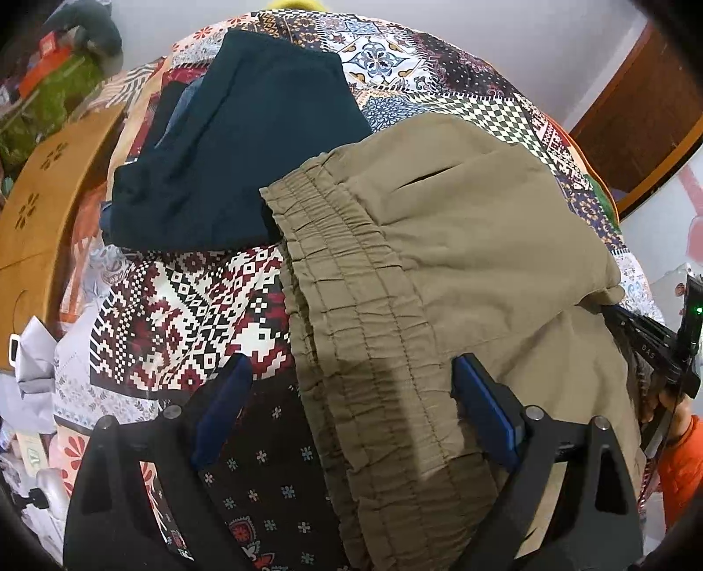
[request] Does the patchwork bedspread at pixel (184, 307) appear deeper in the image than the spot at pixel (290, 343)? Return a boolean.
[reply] true
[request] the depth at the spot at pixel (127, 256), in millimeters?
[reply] 181 mm
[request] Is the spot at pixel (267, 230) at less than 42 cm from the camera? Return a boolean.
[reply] true
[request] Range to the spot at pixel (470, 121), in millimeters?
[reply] 347 mm
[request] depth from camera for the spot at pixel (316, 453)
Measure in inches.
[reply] 3.7 in
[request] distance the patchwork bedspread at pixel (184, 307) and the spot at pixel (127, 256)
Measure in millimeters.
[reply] 81 mm
